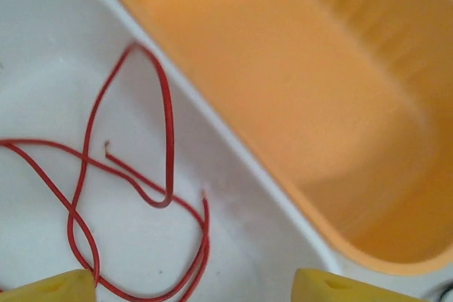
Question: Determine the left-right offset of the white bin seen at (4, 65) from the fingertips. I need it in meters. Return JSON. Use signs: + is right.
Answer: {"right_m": -0.113}

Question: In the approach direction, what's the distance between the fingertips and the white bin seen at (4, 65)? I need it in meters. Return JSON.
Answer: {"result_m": 0.132}

